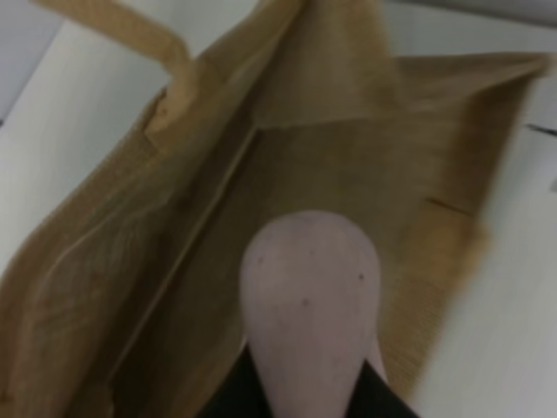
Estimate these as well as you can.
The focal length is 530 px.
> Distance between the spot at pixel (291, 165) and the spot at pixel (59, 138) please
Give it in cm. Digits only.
34.1
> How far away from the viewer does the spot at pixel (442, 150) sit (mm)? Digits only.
364
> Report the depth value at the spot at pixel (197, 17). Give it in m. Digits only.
0.552
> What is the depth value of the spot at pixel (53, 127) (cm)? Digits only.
62.8
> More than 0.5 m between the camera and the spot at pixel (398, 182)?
Nope.
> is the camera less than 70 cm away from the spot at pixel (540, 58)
Yep.
